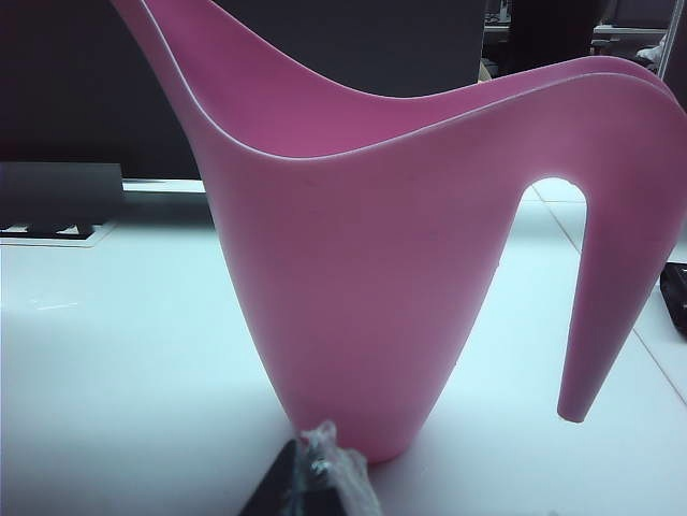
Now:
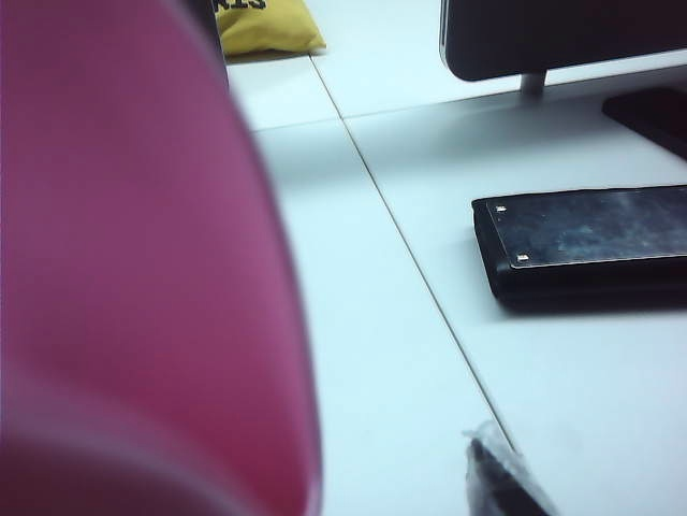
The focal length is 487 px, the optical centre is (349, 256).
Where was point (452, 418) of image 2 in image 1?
[639, 384]
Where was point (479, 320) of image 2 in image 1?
[660, 338]
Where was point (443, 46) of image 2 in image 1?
hidden
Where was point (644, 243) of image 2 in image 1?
out of view
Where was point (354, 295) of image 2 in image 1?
[559, 304]
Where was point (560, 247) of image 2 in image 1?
out of view
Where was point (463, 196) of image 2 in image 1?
hidden
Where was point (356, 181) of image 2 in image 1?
[555, 238]
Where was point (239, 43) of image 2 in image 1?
hidden
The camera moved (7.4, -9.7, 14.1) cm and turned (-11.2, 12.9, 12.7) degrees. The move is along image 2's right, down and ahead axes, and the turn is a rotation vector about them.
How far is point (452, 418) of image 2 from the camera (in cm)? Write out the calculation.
In image 1: (639, 384)
Lens distortion: small
Without the rotation = (639, 384) rotated by (11.2, -12.9, -12.7) degrees = (511, 232)
Parallax in y = 232 - 418 = -186 px
Pixels from centre = 232 - 256 = -24 px
Depth = (focal length * move down - pixels from centre * move ahead) / parallax = (487 * (-9.7) - (-24) * 14.1) / (-186) = (-4723.9 - (-338.4)) / (-186) = -4385.5 / (-186) = 23.6 cm
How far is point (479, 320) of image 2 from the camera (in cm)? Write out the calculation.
In image 1: (660, 338)
Lens distortion: small
Without the rotation = (660, 338) rotated by (11.2, -12.9, -12.7) degrees = (522, 187)
Parallax in y = 187 - 320 = -133 px
Pixels from centre = 187 - 256 = -69 px
Depth = (focal length * move down - pixels from centre * move ahead) / parallax = (487 * (-9.7) - (-69) * 14.1) / (-133) = (-4723.9 - (-972.9)) / (-133) = -3751 / (-133) = 28.2 cm
